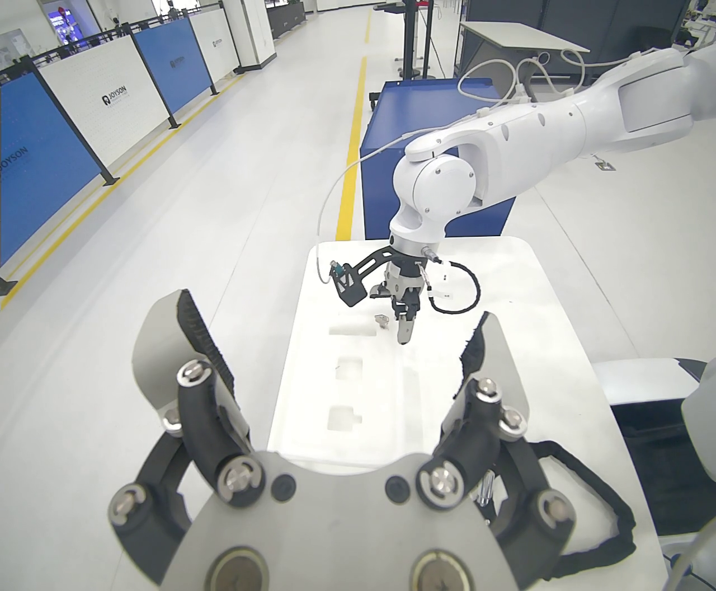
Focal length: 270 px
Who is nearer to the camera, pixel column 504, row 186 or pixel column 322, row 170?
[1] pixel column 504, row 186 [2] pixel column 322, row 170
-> [1]
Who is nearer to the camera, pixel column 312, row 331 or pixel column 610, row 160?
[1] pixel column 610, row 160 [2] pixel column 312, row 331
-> [2]
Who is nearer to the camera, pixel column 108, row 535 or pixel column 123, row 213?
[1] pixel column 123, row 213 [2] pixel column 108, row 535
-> [2]
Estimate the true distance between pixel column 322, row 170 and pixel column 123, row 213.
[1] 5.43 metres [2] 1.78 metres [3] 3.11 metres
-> [2]
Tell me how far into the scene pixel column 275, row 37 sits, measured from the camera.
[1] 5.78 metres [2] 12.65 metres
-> [1]
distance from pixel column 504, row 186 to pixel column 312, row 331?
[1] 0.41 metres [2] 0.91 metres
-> [1]
